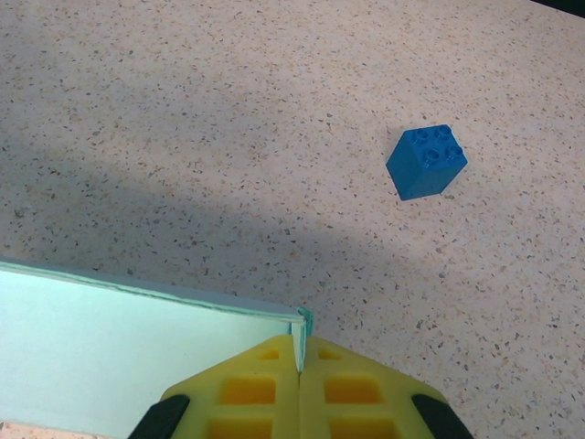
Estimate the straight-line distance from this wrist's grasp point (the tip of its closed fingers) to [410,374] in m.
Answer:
0.135

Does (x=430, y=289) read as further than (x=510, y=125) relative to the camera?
No

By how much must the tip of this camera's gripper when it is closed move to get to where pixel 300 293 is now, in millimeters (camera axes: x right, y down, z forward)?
(2, 7, 123)

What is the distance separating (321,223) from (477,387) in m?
0.132

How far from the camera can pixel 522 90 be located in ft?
1.027

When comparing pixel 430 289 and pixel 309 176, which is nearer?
pixel 430 289

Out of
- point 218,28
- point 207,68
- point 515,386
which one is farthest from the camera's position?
point 218,28

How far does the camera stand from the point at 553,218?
25.6 cm

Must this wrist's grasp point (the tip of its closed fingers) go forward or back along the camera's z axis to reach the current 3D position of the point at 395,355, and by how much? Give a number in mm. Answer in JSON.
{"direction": "forward", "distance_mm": 112}

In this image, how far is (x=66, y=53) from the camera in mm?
283

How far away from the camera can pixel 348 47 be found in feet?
1.040

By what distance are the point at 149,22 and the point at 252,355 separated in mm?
327

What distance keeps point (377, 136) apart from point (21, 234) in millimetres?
249

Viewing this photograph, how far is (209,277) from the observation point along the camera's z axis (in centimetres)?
21.4

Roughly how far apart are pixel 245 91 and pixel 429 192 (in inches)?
6.30

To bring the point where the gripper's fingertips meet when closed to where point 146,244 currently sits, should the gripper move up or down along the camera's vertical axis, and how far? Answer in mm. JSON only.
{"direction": "up", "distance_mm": 21}

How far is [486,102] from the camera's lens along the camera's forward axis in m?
0.302

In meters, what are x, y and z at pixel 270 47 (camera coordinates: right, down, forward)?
(-0.020, -0.152, 0.307)

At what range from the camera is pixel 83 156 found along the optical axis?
9.57 inches

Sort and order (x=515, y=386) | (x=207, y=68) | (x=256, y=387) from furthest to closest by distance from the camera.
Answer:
(x=207, y=68)
(x=515, y=386)
(x=256, y=387)

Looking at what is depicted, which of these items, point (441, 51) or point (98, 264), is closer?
point (98, 264)

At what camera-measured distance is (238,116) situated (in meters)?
0.270

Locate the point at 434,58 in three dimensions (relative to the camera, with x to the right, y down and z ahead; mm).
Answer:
(127, -149, 321)

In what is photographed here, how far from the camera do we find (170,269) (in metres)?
0.214

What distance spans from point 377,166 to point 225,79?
14.0 centimetres

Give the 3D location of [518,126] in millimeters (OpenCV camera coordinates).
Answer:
(186, -80, 293)

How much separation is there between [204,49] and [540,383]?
0.336 meters
